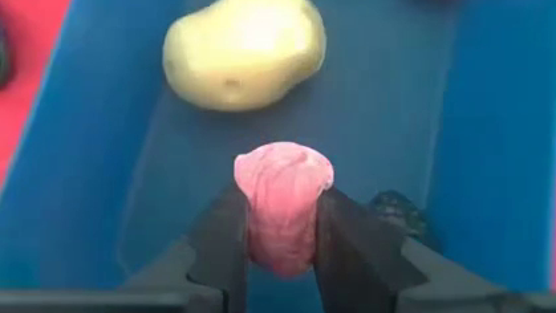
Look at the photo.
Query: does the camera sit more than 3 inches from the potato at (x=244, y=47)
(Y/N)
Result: Y
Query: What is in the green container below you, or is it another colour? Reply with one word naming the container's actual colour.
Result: Blue
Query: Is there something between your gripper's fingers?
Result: Yes, your fingers are around a wrinkled object.
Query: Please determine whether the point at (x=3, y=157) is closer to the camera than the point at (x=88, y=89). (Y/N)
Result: N
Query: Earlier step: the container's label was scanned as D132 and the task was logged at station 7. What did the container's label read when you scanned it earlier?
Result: It read D132.
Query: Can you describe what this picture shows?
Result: Your dark gripper is around a wrinkled pinkish object above a container that also holds a pale potato and a dark item.
